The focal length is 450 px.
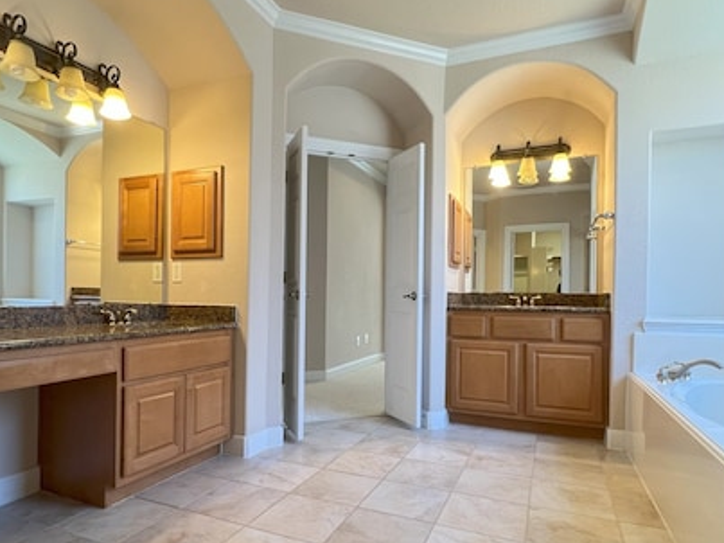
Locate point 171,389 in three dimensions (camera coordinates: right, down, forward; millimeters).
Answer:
(-926, 574, 2093)

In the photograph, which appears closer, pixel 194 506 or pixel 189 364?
pixel 194 506

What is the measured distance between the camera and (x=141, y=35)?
8.36ft

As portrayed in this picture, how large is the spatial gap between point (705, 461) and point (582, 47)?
8.56 ft

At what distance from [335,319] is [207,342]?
3026mm

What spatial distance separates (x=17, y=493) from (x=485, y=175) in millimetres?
3649

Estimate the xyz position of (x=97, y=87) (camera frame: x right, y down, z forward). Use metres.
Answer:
(-1.38, -0.95, 2.34)

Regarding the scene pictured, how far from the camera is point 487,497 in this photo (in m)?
2.03

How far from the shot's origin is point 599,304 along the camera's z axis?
10.2 ft

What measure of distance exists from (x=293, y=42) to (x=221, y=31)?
0.56 m

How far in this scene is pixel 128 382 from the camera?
1873mm

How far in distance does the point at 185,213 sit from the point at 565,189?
9.07ft

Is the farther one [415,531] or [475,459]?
[475,459]

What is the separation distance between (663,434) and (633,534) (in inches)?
18.9

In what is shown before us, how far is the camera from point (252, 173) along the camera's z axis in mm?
2587

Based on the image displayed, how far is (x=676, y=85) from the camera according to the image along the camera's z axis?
9.51 ft

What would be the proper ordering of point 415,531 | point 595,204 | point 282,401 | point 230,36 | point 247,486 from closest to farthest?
point 415,531 → point 247,486 → point 230,36 → point 282,401 → point 595,204

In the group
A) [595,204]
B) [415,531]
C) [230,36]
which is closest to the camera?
[415,531]

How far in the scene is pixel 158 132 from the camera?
274 cm

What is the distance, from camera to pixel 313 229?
16.8ft

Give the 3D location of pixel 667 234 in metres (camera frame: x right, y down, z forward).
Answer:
(1.97, -0.23, 3.01)

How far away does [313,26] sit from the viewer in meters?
2.90
